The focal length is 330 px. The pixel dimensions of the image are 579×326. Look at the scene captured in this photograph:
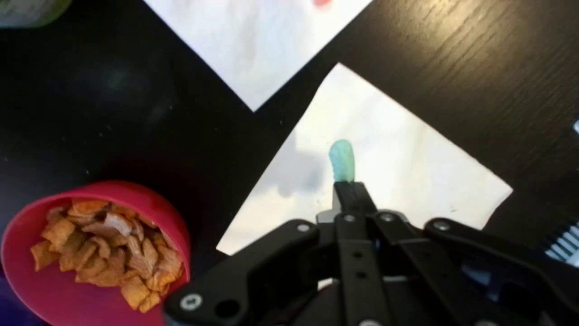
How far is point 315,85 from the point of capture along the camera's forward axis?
8.62 inches

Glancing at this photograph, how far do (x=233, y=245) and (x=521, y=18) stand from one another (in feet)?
0.827

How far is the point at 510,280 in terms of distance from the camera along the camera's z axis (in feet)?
0.329

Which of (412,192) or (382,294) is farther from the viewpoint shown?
(412,192)

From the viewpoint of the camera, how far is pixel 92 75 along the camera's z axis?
0.216 meters

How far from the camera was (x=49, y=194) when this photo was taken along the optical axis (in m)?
0.250

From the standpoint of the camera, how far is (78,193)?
202mm

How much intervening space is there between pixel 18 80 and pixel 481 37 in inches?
11.78

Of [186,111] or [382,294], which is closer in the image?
[382,294]

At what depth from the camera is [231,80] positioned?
0.217 m

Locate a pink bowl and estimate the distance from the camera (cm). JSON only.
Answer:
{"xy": [59, 294], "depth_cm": 24.8}

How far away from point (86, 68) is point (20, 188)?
111 mm

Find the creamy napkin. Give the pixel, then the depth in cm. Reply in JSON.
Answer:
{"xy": [415, 158], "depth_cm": 23.9}

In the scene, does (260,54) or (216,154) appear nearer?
(260,54)

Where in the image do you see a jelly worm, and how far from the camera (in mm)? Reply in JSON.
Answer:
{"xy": [342, 158], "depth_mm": 170}

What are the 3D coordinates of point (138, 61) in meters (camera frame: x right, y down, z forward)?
(-0.098, -0.067, 0.213)

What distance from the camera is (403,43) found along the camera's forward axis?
20.9 centimetres

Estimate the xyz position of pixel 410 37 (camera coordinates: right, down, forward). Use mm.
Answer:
(74, -80, 208)

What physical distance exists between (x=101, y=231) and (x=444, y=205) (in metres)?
0.257

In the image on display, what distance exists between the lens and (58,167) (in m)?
0.241
